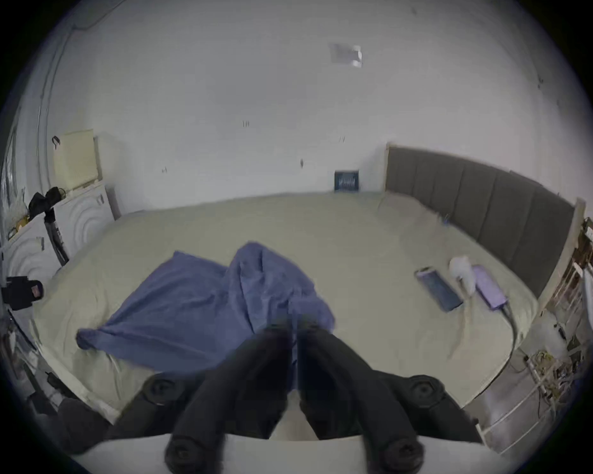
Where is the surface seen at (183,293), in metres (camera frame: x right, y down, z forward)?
(-0.261, 0.131, 0.352)

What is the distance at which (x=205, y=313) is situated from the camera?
1.014ft

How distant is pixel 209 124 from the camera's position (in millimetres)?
924

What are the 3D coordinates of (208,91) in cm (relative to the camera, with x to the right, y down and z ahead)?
(-55.6, -92.7, 81.4)

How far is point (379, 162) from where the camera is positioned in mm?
1140

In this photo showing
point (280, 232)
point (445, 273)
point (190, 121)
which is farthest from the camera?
point (190, 121)

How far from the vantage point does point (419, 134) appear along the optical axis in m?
1.04

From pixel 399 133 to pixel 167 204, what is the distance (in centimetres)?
179.1

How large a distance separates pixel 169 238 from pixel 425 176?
3.880ft

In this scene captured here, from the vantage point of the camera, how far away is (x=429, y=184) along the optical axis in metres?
0.68

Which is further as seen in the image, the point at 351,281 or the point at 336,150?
the point at 336,150

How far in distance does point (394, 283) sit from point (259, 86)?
1.23 metres

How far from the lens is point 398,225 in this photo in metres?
0.61

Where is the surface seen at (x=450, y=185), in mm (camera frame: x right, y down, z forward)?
(640, -215, 551)

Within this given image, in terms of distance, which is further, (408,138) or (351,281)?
(408,138)

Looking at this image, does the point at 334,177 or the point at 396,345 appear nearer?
the point at 396,345

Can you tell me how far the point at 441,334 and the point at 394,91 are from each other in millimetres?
1451

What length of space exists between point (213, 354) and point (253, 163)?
42.74 inches

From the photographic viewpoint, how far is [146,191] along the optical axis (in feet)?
3.45

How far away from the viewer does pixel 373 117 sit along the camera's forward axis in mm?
988

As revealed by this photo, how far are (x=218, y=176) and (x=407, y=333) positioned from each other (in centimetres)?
124.0

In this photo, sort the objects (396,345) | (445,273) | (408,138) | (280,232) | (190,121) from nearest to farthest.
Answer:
1. (396,345)
2. (445,273)
3. (280,232)
4. (190,121)
5. (408,138)

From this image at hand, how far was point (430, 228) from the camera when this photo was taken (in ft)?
1.83
